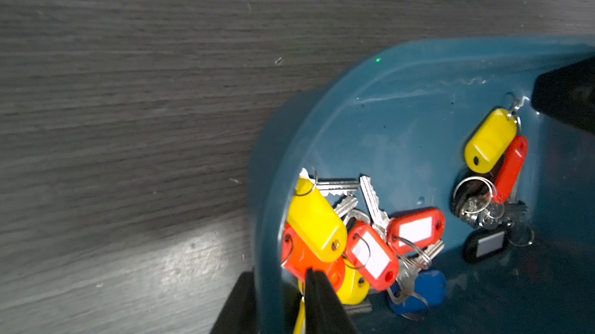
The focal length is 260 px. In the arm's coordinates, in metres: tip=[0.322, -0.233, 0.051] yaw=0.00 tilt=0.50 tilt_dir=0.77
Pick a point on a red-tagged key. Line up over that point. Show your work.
Red-tagged key: pixel (369, 253)
Where the gripper would land: (249, 244)
Error right in the picture: about 0.057 m
Error up in the picture: about -0.005 m
Picture right, in the arm's axes = (cos(yaw), sin(yaw)) = (cos(0.00), sin(0.00)) = (1.000, 0.000)
Picture up, in the arm's axes = (-sin(yaw), cos(yaw)) = (0.000, 1.000)
Move = error right * picture right + error up * picture up = 0.057 * (1.000, 0.000) + (-0.005) * (0.000, 1.000) = (0.057, -0.005) m
Goal = tip + move = (0.322, -0.233) + (0.057, -0.005) = (0.379, -0.238) m
Length of the move = sqrt(0.057^2 + (-0.005)^2) = 0.057 m
Already lined up (within 0.02 m)? 0.057 >= 0.02, so no
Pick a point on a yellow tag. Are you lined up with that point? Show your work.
Yellow tag: pixel (486, 147)
Where the gripper would land: (249, 244)
Error right in the picture: about 0.143 m
Error up in the picture: about 0.042 m
Picture right, in the arm's axes = (cos(yaw), sin(yaw)) = (cos(0.00), sin(0.00)) = (1.000, 0.000)
Picture up, in the arm's axes = (-sin(yaw), cos(yaw)) = (0.000, 1.000)
Move = error right * picture right + error up * picture up = 0.143 * (1.000, 0.000) + 0.042 * (0.000, 1.000) = (0.143, 0.042) m
Goal = tip + move = (0.322, -0.233) + (0.143, 0.042) = (0.465, -0.191) m
Length of the move = sqrt(0.143^2 + 0.042^2) = 0.149 m
Lined up (within 0.02 m)? 0.149 >= 0.02, so no
